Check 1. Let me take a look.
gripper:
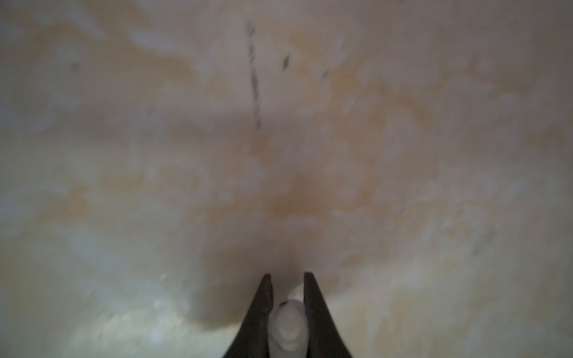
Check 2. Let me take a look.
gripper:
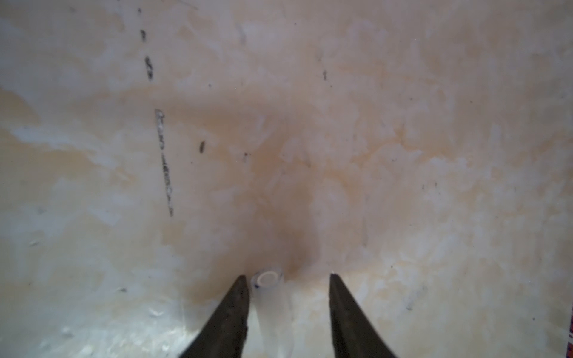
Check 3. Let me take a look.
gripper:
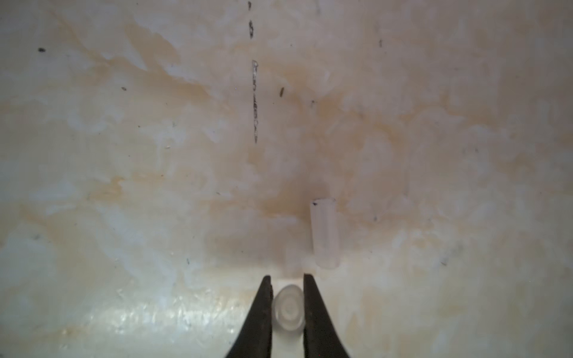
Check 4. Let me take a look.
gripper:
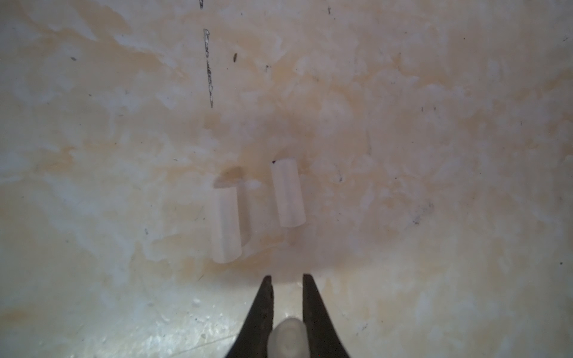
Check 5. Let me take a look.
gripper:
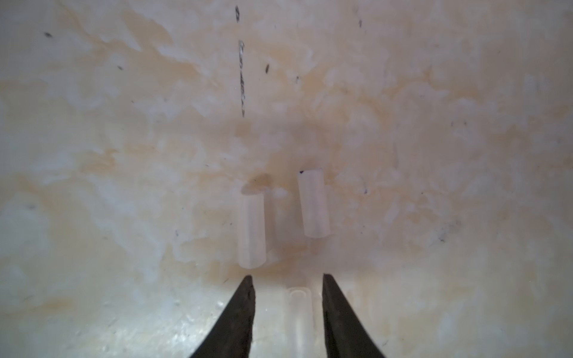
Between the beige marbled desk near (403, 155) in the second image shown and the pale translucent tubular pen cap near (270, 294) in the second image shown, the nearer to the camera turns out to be the pale translucent tubular pen cap.
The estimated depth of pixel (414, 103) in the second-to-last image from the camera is 0.145 metres.
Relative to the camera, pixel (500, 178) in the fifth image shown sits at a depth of 0.147 metres.
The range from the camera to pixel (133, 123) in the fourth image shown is 0.109 metres.
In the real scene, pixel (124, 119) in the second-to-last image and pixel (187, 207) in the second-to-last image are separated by 0.055 metres, point to point.
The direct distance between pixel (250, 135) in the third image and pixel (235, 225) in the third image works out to 0.049 metres.
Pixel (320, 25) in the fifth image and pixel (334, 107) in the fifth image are 0.051 metres apart.
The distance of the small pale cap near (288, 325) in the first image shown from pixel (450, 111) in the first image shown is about 0.138 metres.
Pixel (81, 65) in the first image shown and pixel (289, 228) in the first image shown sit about 0.108 metres from each other.
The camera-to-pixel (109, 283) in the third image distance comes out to 0.107 metres.
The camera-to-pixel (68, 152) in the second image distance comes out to 0.076 metres.
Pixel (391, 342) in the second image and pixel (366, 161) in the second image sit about 0.110 metres from each other.
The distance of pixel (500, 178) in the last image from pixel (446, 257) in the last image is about 0.070 metres.
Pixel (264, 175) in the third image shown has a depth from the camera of 0.118 metres.
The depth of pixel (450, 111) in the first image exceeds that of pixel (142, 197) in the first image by 0.034 metres.
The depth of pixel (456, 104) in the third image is 0.139 metres.
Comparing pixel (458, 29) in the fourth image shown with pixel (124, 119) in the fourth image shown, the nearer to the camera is pixel (124, 119) in the fourth image shown.
